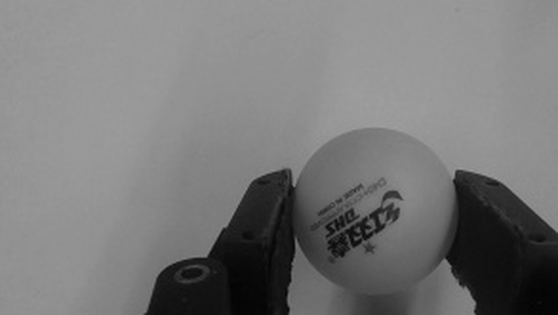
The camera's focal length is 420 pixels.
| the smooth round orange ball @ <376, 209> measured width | 34 millimetres |
